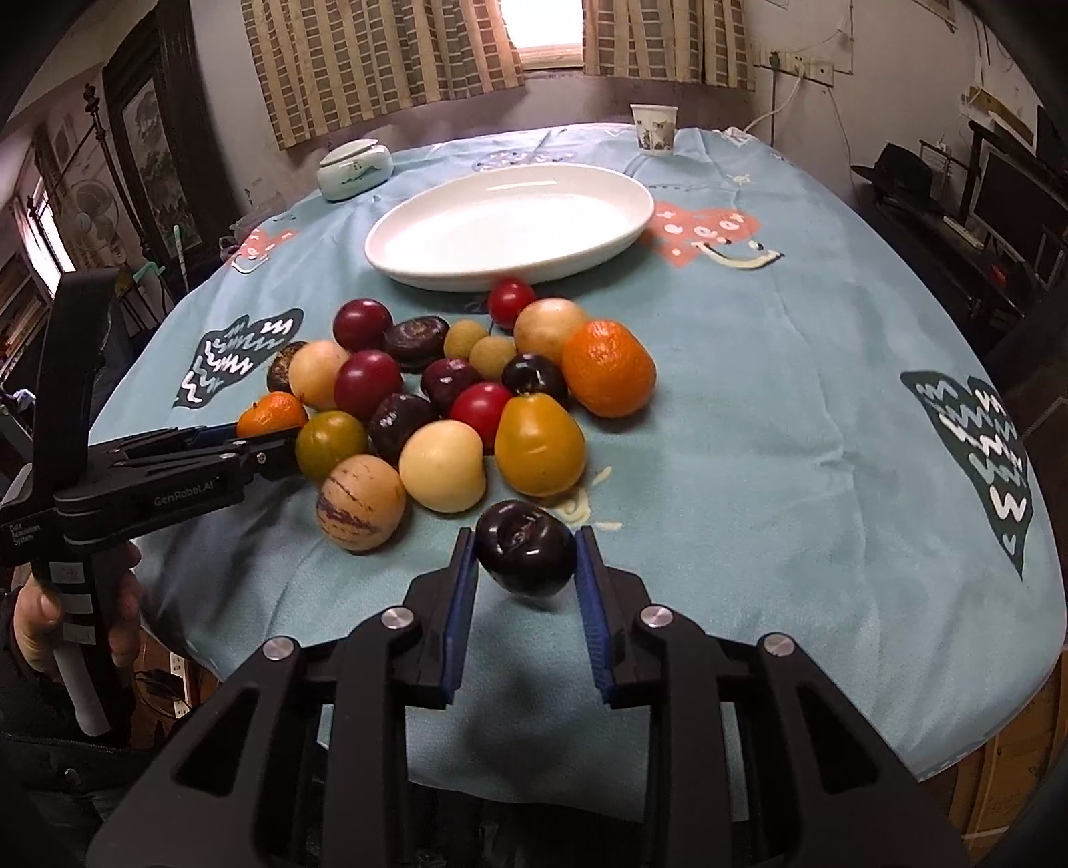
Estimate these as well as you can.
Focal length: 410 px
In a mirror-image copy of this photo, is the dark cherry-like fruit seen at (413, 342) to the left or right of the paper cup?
right

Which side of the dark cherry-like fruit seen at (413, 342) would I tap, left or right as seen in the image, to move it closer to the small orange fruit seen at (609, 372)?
left

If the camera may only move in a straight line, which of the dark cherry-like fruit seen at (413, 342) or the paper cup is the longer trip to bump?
the paper cup

